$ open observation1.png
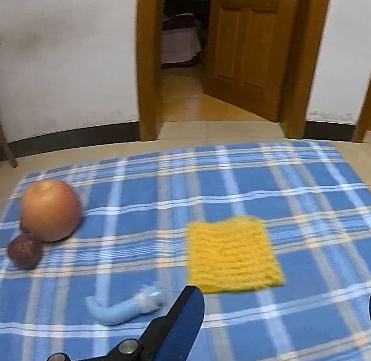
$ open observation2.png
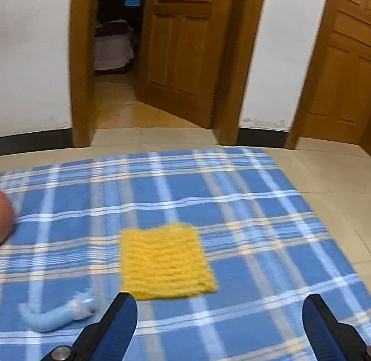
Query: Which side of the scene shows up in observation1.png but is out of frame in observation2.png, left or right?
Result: left
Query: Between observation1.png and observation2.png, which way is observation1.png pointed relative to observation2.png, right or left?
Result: left
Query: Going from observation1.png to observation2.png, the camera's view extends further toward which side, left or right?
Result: right
